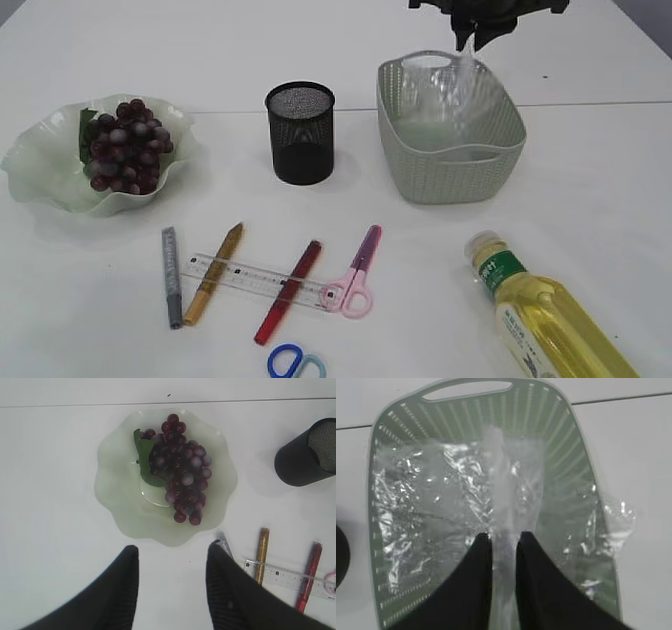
Compute the depth of the sheet located at (447, 494) in camera coordinates. Give it in centimetres.
Answer: 27.4
tcp to the basket located at (396, 425) along the approach axis, how far
Give it in centimetres.
Answer: 14.0
Which horizontal and vertical shift centers the end effector on the basket located at (396, 425)? Give it in centimetres. Use signs: + is right and up.
Answer: (-7.9, 0.9)
quick check: the sheet located at (447, 494) left or right of the tool tip
Answer: left
